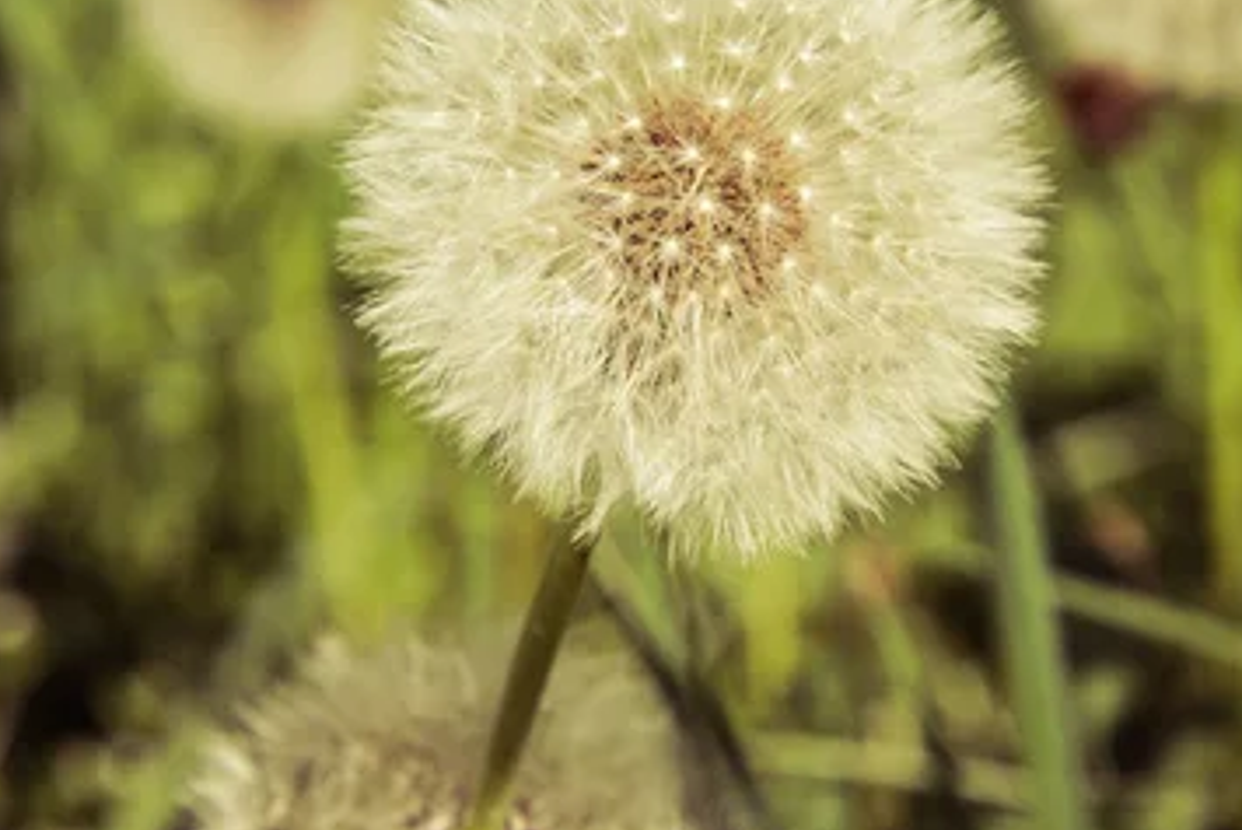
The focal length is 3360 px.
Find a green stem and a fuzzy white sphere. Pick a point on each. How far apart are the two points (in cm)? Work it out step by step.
Green stem: pixel (1229, 376), depth ≈ 35.8 cm
Fuzzy white sphere: pixel (697, 211), depth ≈ 23.4 cm
Offset across the image ≈ 6.4 cm
Depth offset = 35.8 − 23.4 = 12.4 cm
Distance = √(offset across the image² + depth offset²) = √(6.4² + 12.4²) = 14.0 cm
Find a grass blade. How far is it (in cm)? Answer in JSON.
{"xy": [1047, 733], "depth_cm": 26.9}
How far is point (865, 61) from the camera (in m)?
0.239
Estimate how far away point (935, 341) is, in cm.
23.2
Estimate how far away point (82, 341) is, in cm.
45.8
